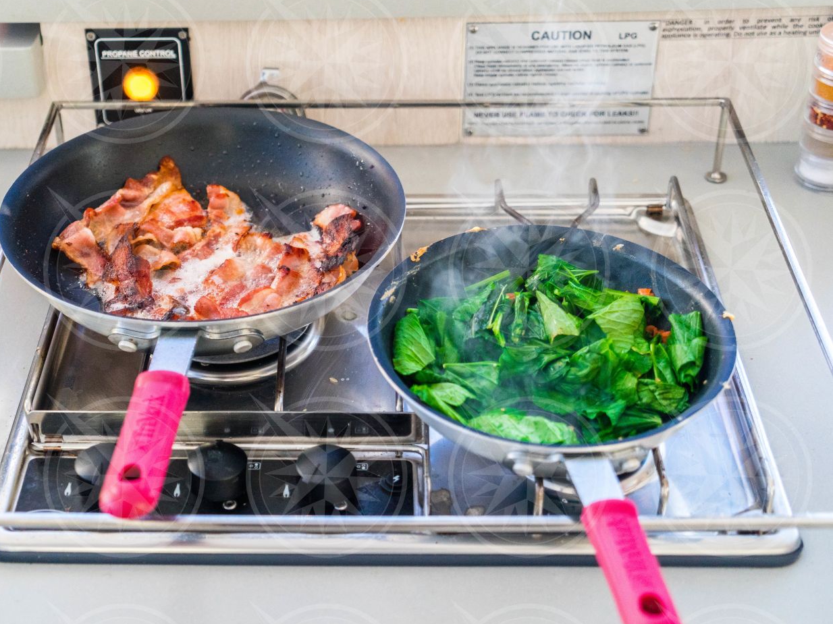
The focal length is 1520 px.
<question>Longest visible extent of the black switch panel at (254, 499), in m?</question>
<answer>It's about 0.248 m long.</answer>
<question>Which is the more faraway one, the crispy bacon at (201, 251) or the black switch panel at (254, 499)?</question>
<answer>The crispy bacon is further.</answer>
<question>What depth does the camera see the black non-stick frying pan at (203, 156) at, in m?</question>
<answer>About 1.173 m from the camera.</answer>
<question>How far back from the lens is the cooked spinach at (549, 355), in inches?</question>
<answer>38.1 in from the camera.</answer>
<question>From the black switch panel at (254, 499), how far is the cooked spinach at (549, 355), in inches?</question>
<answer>The distance is about 8.2 in.</answer>
